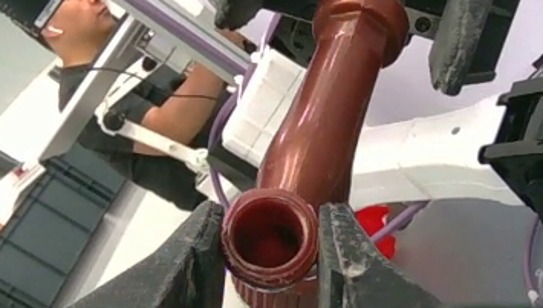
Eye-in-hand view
is the camera less than 500 cm away from pixel 19,178
Options: No | Yes
Yes
is the camera less than 30 cm away from pixel 529,224
Options: Yes | No
No
is the camera less than 25 cm away from pixel 130,275
Options: Yes | No
Yes
is the camera less than 500 cm away from pixel 26,206
Options: No | Yes
Yes
is the camera less than 400 cm away from pixel 107,227
Options: Yes | No
Yes
is the camera less than 16 cm away from pixel 103,304
Options: No | Yes
Yes
